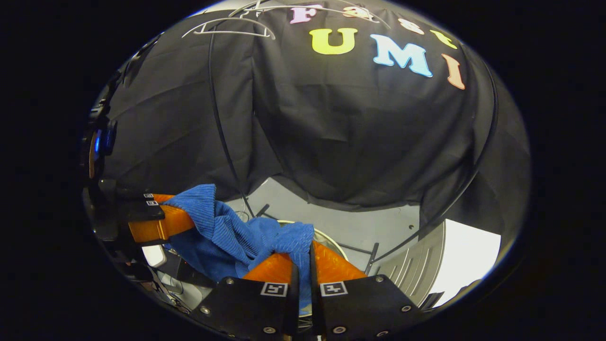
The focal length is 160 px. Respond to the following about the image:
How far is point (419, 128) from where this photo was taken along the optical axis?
0.61 metres

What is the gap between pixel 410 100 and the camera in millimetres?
536

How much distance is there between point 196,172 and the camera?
0.78 m

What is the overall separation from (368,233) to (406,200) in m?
0.44

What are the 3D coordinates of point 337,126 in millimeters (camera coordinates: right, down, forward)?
(180, -286, 762)

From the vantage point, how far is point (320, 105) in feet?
2.43

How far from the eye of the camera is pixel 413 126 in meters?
0.61

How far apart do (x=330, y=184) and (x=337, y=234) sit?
0.39 m

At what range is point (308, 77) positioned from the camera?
679 millimetres

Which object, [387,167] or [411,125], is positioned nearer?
[411,125]

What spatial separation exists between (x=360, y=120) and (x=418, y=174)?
0.57 m

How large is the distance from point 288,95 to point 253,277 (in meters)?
0.92

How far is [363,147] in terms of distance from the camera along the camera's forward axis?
0.78 meters

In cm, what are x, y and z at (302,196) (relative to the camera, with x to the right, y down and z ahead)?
(-1.4, 20.3, 118.7)

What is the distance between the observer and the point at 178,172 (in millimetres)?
677

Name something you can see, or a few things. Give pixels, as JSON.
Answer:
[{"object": "round pale-rimmed hamper", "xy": [326, 237]}]

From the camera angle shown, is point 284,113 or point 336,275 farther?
point 284,113

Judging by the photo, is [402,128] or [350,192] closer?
[402,128]
